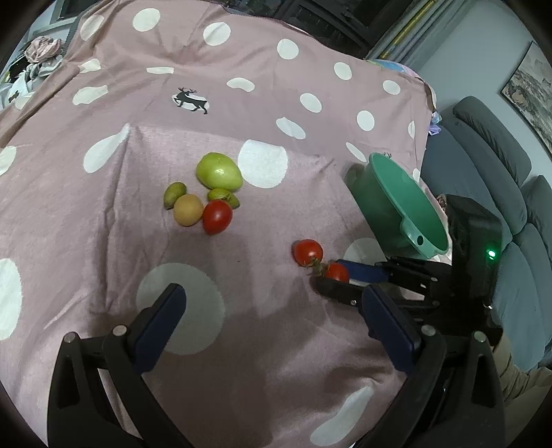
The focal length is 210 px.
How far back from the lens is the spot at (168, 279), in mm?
139 mm
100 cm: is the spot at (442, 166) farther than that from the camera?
no
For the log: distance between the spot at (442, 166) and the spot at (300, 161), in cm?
77.4 cm
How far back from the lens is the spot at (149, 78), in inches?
10.8 in
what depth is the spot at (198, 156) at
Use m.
0.211 m
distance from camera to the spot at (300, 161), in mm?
280 mm
